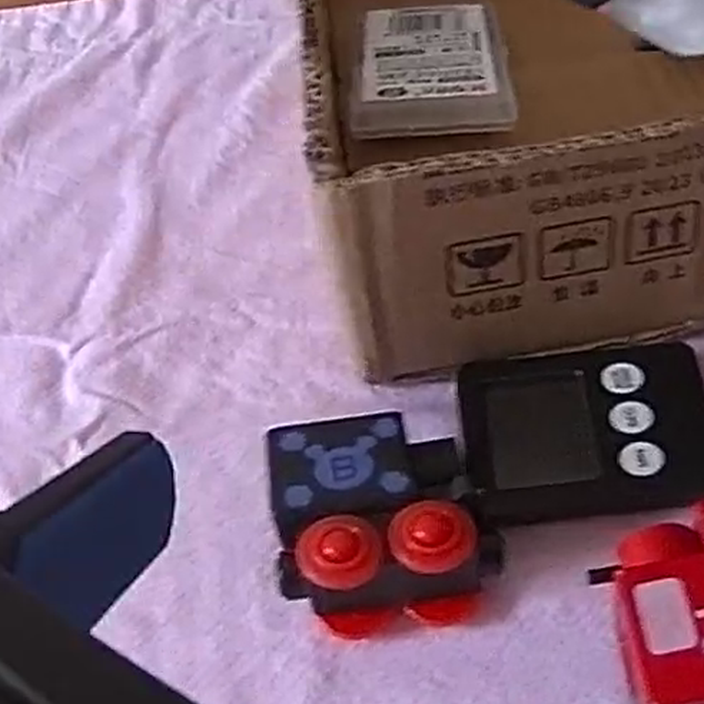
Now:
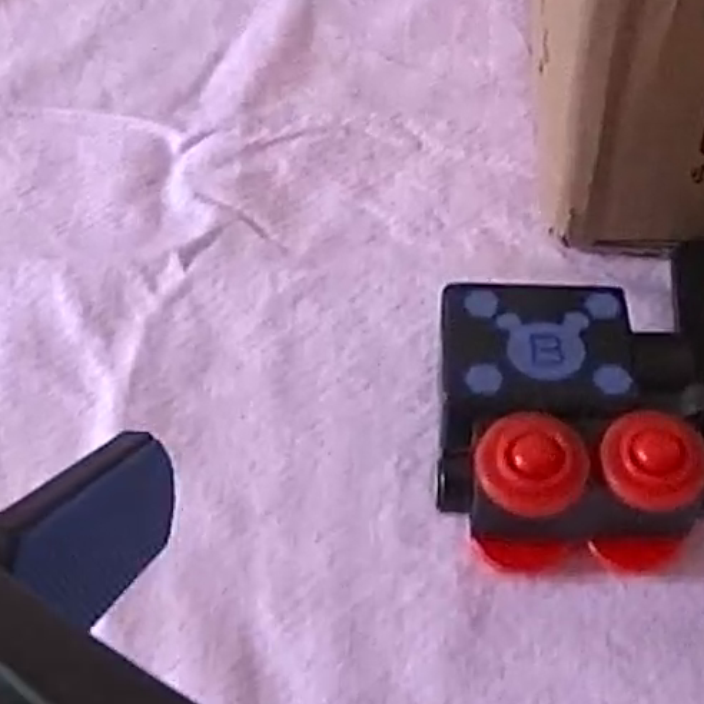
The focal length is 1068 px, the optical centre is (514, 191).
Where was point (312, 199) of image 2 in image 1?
[174, 380]
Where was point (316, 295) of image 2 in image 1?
[184, 454]
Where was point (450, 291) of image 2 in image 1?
[271, 435]
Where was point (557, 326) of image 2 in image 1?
[351, 448]
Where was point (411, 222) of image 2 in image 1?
[251, 386]
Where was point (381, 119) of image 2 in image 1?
[220, 307]
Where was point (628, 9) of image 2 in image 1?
[358, 204]
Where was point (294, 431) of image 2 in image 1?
[179, 558]
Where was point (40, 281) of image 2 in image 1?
out of view
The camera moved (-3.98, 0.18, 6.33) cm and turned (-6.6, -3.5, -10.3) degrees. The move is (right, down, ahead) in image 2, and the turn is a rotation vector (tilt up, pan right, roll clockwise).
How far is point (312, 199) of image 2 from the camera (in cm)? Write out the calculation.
Match in image 1: (174, 380)
Lens distortion: too large to triangulate
Estimated depth ≈ 24.9 cm
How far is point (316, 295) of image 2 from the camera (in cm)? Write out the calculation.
Match in image 1: (184, 454)
Lens distortion: too large to triangulate
Estimated depth ≈ 22.9 cm
